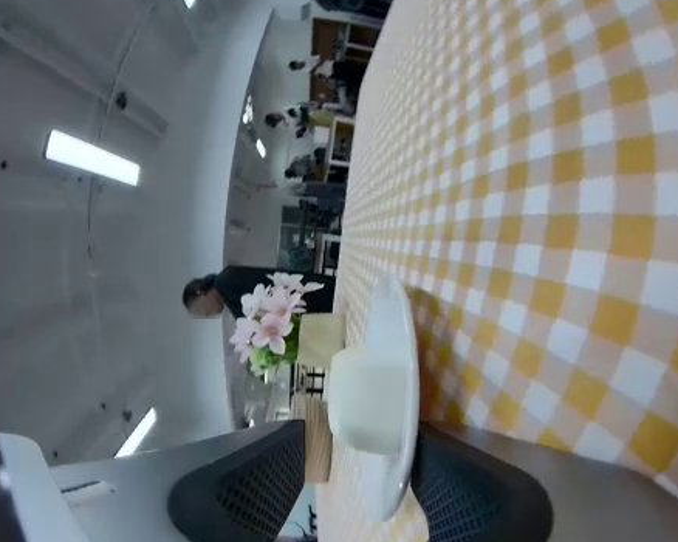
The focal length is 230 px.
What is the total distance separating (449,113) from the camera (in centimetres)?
11.9

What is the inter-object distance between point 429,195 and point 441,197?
1.6cm

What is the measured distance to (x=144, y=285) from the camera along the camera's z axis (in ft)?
10.19

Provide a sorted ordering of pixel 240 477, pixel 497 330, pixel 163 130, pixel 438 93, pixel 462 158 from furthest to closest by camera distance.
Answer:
pixel 163 130
pixel 438 93
pixel 462 158
pixel 497 330
pixel 240 477

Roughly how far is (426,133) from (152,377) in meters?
4.88

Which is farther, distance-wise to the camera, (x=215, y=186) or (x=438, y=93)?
(x=215, y=186)

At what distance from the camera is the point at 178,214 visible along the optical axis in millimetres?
3210

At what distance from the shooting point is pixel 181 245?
3.25 m

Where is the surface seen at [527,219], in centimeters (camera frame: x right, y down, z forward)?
(6.2, -1.9, 6.5)

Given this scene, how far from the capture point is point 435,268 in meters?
0.12

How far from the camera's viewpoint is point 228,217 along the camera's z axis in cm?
343.9

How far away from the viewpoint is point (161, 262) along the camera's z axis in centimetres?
318.9

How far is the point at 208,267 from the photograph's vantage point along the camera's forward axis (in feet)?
11.00

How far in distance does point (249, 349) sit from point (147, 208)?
3.98 metres

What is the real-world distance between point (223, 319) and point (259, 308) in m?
3.70

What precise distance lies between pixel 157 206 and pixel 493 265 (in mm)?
4279

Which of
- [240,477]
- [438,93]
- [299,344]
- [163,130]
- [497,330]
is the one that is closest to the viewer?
[240,477]

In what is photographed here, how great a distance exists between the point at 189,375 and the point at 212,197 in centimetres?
290.6

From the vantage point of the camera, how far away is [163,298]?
126.83 inches

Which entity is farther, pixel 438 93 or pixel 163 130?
pixel 163 130

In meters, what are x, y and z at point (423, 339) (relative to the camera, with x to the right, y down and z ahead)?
(0.049, 0.039, 0.125)

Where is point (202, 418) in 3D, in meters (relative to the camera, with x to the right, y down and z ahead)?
(-2.563, 2.607, 3.444)

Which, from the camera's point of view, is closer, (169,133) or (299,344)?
(299,344)
